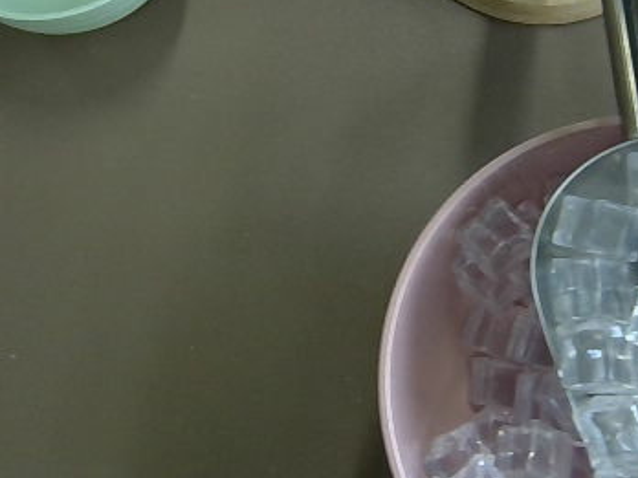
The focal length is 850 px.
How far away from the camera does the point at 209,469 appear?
391 millimetres

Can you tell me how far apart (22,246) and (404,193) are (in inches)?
7.45

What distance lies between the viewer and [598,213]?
31.1cm

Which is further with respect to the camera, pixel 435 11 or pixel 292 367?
pixel 435 11

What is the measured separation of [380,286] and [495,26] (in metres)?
0.146

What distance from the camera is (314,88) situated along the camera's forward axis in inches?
16.77

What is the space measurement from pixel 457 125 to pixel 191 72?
0.453 ft

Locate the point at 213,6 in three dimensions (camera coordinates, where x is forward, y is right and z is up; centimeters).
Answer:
(43.9, -5.5, 12.2)

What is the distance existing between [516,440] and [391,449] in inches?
2.65

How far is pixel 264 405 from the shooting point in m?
0.396

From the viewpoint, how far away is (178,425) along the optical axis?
396mm

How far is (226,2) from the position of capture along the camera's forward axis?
43.9 cm

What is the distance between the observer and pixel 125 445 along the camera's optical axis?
15.57 inches

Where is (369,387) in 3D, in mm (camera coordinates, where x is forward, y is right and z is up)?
(395, 23, -68)

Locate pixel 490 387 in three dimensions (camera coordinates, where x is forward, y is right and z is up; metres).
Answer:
(0.364, 0.072, -0.063)

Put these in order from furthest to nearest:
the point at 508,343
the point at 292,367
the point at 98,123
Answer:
the point at 98,123
the point at 292,367
the point at 508,343

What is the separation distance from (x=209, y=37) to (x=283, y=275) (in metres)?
0.132

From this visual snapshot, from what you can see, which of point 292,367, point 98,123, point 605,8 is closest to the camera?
point 605,8

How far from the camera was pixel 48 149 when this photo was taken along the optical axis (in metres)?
0.427

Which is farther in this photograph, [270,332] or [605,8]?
[270,332]

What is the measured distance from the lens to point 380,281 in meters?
0.404

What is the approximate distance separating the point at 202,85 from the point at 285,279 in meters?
0.110

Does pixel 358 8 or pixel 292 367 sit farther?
pixel 358 8
